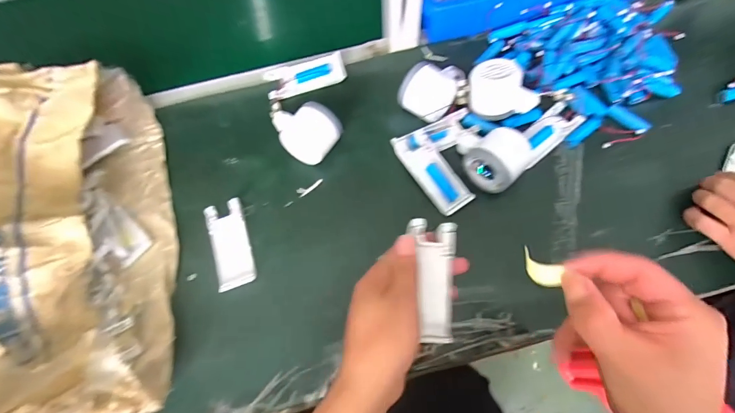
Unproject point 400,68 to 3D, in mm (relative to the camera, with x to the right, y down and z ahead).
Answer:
(46, -192, 500)

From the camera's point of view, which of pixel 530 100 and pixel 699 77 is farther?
pixel 699 77

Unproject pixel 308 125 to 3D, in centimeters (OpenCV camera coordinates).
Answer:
(-7.1, -9.8, 43.2)

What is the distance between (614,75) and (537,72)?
0.09m

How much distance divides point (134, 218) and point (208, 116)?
161mm

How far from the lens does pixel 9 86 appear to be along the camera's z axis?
0.38 m

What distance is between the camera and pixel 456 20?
0.49 metres

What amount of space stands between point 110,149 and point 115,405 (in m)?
0.31

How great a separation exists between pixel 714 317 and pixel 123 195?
0.57 meters

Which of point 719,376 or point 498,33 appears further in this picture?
point 498,33

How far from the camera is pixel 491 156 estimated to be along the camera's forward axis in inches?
15.28

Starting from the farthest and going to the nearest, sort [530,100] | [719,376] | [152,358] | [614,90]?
[614,90] → [530,100] → [152,358] → [719,376]

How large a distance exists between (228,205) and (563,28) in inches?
19.41

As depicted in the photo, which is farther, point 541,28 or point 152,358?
point 541,28

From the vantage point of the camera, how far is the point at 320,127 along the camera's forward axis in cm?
43.2

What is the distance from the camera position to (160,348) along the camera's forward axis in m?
0.37

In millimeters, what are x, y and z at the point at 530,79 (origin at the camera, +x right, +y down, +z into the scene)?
(223, -174, 493)

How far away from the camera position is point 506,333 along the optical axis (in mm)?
360

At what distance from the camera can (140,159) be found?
471 millimetres

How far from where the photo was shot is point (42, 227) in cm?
34.0

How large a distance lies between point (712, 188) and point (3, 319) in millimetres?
718

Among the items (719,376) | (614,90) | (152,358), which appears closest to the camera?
(719,376)

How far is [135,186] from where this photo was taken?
0.46m
